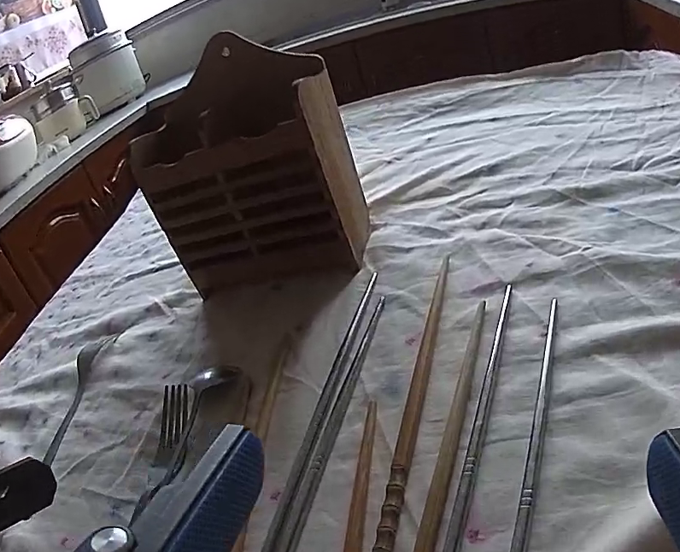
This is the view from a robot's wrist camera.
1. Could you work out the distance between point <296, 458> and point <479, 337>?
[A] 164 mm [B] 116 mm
B
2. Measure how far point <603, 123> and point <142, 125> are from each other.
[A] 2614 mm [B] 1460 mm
B
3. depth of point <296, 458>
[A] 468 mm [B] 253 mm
B
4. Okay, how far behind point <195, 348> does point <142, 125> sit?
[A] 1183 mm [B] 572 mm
A
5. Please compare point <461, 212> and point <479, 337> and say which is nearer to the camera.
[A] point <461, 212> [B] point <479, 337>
B
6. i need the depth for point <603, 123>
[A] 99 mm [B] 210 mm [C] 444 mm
C
